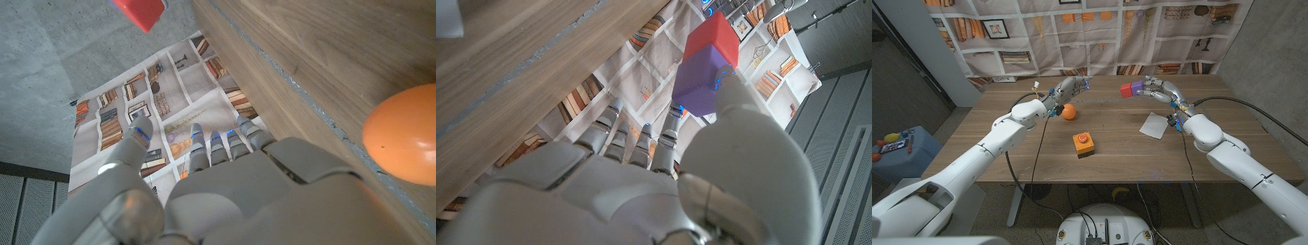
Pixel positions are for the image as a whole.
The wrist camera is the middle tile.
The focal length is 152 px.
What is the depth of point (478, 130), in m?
0.295
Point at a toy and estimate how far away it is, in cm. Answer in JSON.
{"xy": [706, 65], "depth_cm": 12.3}
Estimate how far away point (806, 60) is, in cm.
83.0
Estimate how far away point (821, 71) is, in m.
1.617
